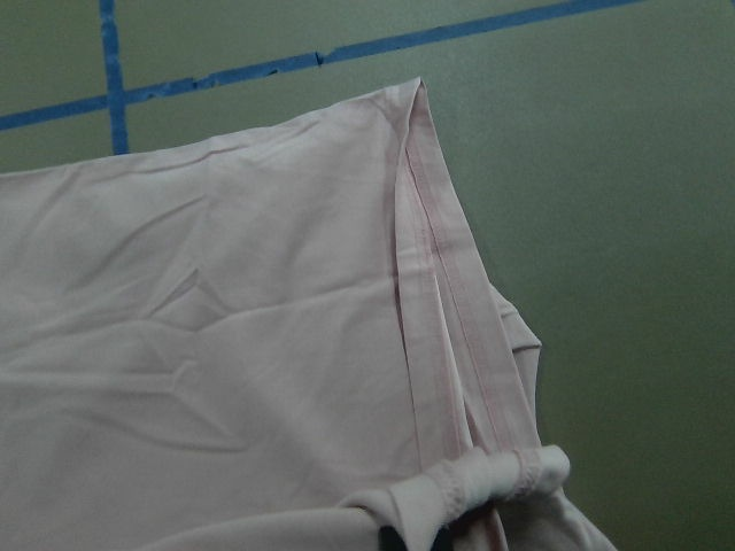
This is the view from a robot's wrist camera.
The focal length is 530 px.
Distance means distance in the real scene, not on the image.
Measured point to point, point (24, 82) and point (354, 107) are 20.5 centimeters apart.
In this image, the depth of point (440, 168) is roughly 30.0 centimeters.
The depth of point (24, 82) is 32.6 centimeters.
